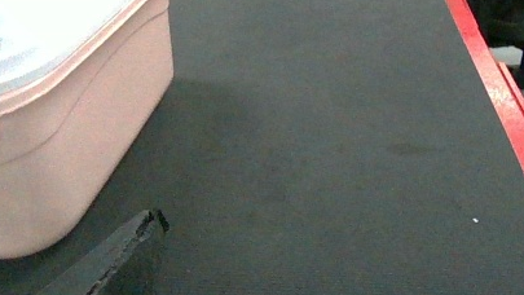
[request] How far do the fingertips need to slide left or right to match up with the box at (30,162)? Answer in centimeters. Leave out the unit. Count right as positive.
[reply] -19.1
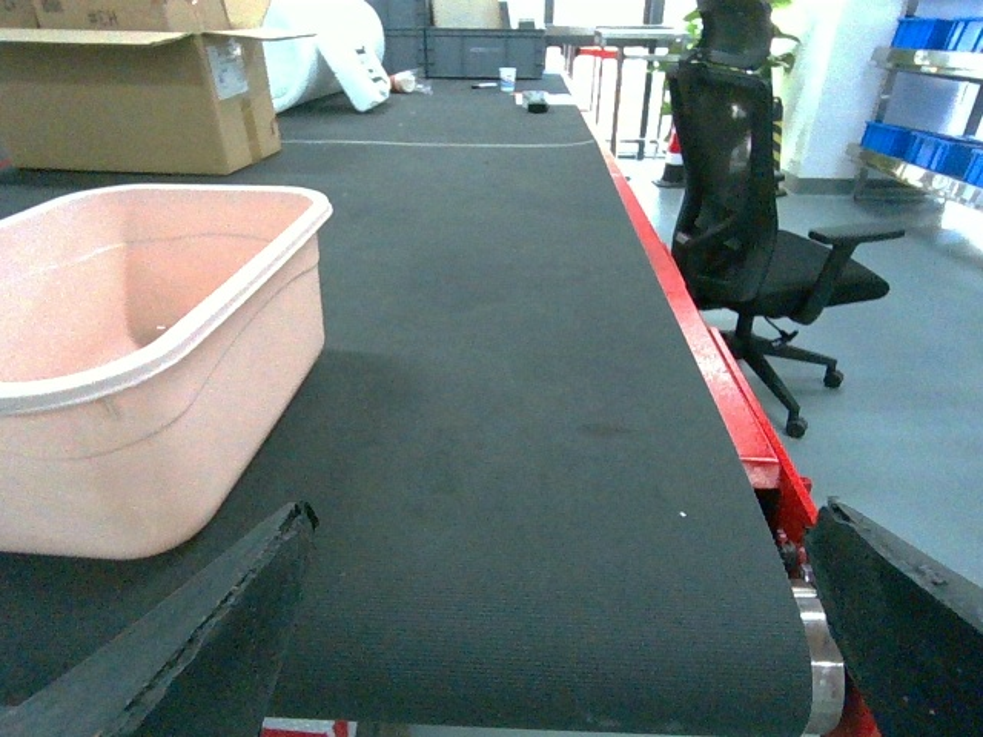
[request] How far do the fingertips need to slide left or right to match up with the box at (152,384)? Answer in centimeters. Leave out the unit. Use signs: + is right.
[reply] -18.2
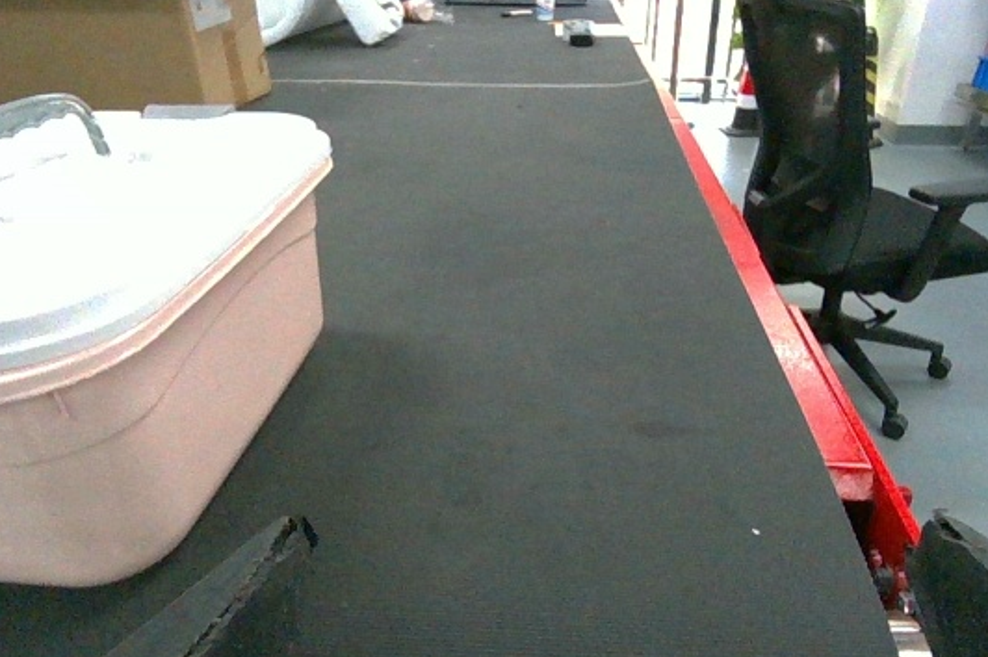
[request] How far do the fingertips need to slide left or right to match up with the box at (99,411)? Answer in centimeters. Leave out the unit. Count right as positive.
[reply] -18.9
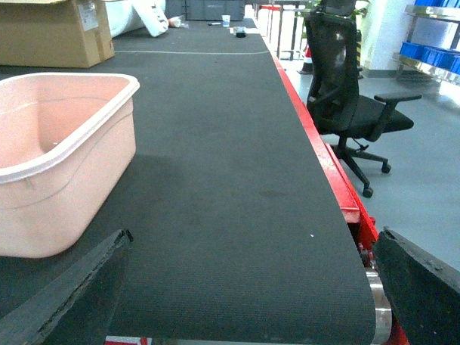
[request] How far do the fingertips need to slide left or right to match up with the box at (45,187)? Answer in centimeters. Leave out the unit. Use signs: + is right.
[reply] -18.9
